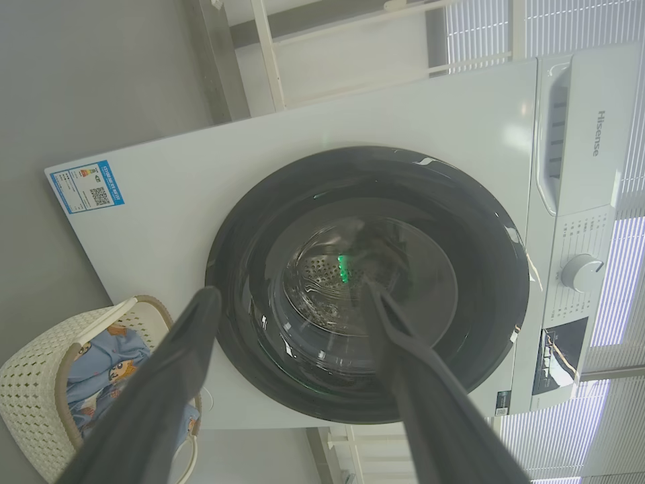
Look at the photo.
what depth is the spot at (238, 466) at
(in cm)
99.9 centimeters from the camera.
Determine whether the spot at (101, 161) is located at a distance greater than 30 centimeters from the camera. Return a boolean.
True
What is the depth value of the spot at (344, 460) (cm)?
Around 195.7 centimeters.
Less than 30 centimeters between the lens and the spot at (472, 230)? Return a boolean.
False
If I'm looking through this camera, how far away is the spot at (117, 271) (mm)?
544 millimeters.
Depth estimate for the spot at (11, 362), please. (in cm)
38.0 centimeters from the camera.
